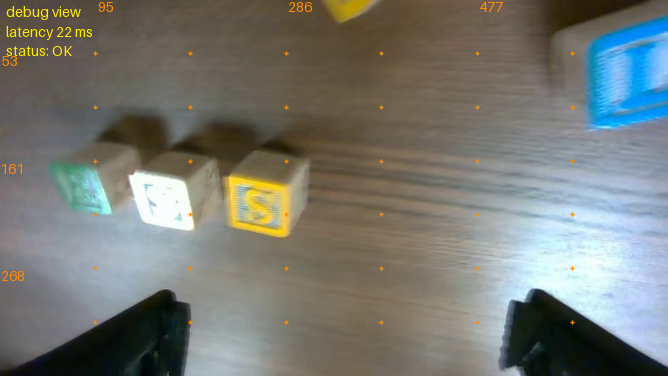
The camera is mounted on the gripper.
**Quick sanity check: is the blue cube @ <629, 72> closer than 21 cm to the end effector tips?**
yes

